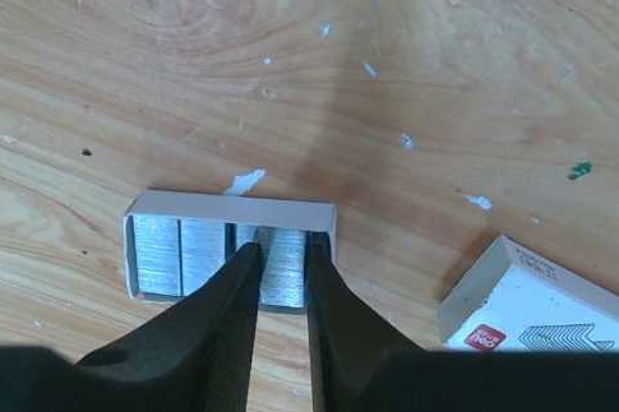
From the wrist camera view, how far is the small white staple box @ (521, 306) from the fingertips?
63 mm.

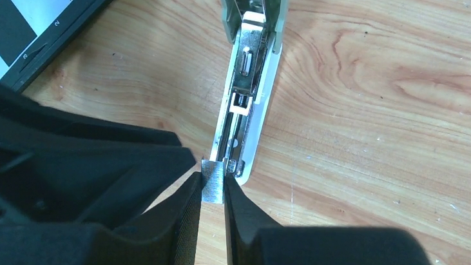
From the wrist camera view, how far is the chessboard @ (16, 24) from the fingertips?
173 mm.

